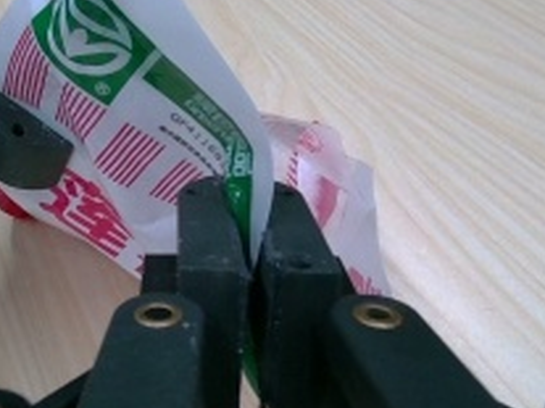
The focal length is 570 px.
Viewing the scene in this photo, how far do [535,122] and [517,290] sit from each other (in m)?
0.10

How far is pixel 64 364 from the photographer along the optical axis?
0.21m

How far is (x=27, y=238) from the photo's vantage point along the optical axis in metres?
0.25

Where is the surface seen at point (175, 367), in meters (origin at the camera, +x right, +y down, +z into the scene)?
(-0.010, 0.017, 0.059)

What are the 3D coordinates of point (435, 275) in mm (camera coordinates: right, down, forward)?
(64, 28, 242)

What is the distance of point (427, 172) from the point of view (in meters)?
0.28

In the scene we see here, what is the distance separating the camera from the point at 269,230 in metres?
0.09

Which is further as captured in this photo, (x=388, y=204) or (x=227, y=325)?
(x=388, y=204)

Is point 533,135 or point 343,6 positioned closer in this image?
point 533,135

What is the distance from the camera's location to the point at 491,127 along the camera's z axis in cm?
29.8

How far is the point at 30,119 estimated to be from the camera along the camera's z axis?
0.411ft

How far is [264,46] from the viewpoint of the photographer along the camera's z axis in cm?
34.1

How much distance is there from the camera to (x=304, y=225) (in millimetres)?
91

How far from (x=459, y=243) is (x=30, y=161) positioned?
0.18m

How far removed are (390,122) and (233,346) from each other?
240 mm

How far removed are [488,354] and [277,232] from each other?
6.32 inches

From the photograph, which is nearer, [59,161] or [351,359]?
[351,359]

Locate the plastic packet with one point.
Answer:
(138, 122)
